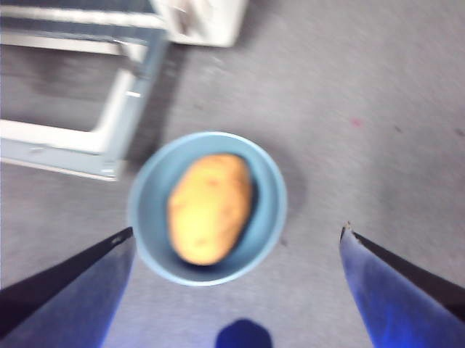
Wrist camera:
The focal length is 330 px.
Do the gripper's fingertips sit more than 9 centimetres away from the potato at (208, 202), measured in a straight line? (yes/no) Yes.
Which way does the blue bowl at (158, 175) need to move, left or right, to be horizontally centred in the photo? Right.
